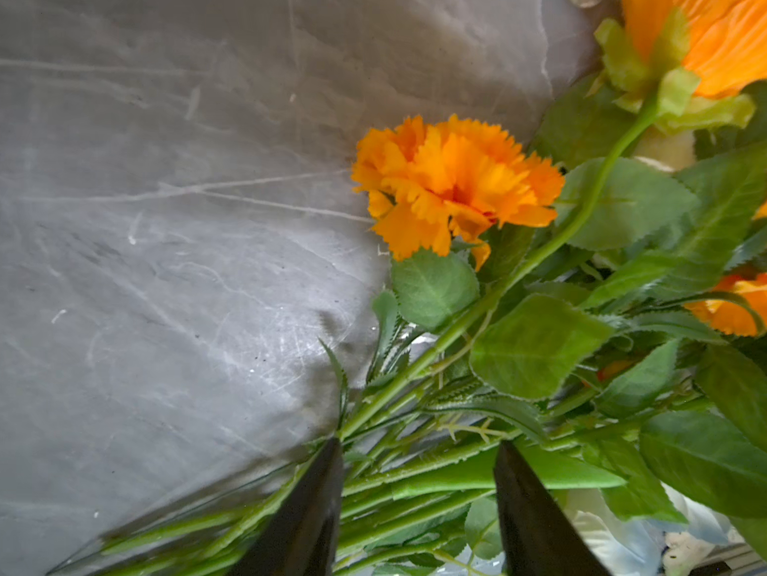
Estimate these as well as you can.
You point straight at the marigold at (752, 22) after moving 11.3 cm right and 10.7 cm up.
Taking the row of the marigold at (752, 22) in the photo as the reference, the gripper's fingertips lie below it.
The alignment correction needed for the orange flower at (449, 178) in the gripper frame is 1.0 cm right and 6.6 cm up.
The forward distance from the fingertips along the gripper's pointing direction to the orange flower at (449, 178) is 3.7 cm.
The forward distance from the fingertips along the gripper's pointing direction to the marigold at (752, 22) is 7.1 cm.
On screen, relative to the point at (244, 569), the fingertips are higher.
